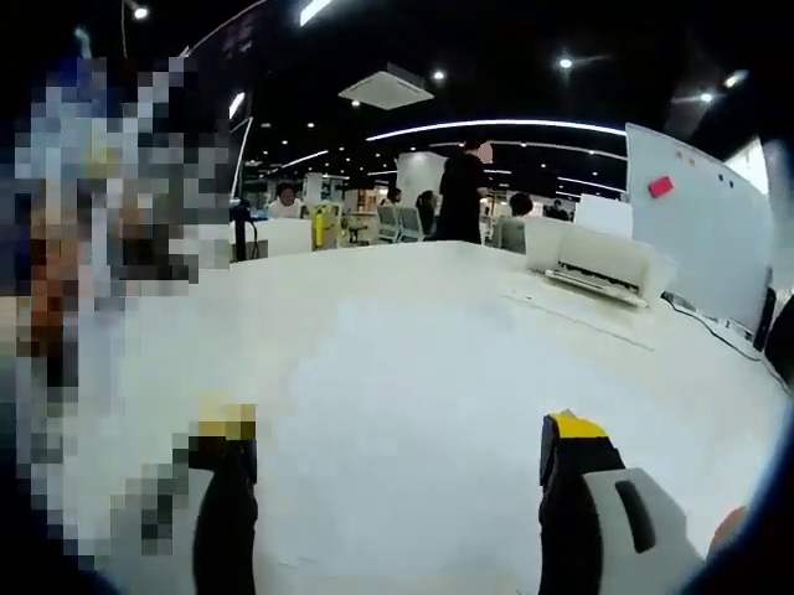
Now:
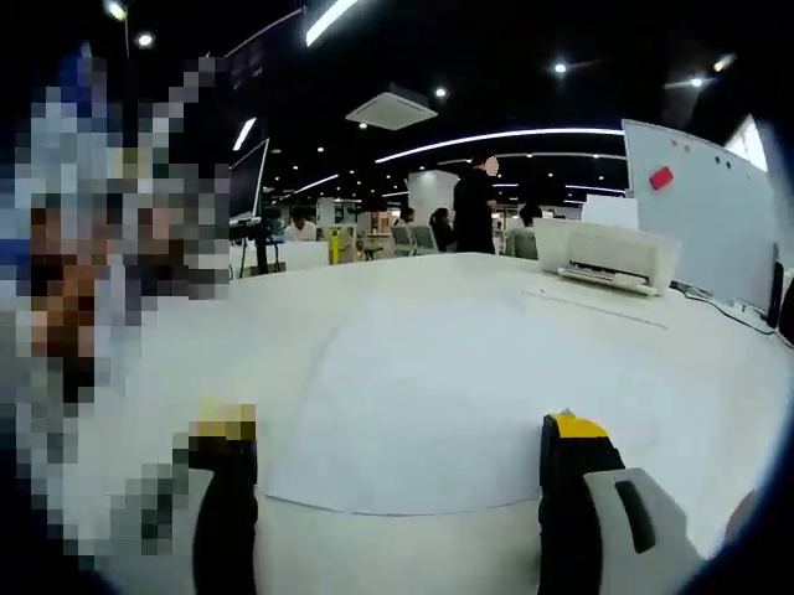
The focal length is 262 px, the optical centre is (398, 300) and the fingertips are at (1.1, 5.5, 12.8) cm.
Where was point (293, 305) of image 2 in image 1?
[278, 296]
